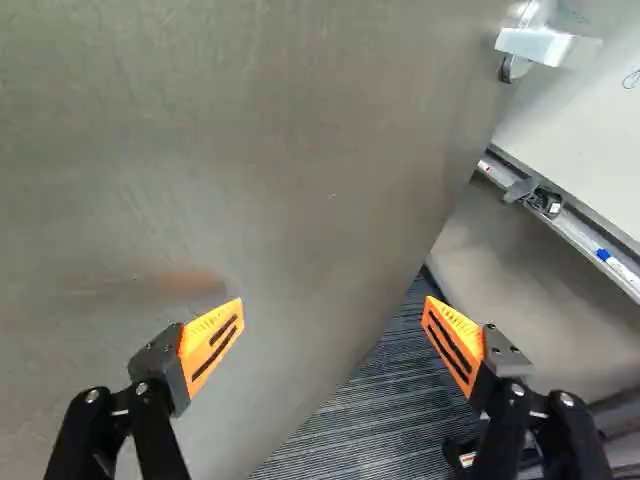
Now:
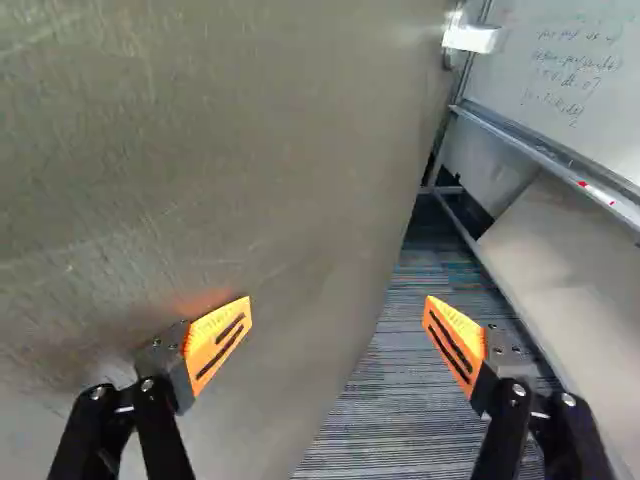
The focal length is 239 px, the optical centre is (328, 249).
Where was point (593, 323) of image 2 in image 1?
[486, 275]
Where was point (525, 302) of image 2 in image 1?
[440, 264]
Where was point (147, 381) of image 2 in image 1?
on the gripper
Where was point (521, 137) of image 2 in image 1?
hidden
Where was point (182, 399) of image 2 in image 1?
on the gripper
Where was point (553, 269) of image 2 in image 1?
[459, 233]
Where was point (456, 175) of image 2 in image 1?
hidden
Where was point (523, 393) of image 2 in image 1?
on the gripper
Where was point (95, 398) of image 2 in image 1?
on the gripper
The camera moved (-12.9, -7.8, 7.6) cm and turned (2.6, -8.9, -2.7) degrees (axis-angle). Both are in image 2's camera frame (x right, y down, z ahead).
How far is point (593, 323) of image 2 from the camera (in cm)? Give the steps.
In image 1: (486, 275)
Lens distortion: too large to triangulate
Depth ≈ 83.6 cm
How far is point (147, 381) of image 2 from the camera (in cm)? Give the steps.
In image 1: it moves with the camera, so can't triangulate
Depth ≈ 10.0 cm
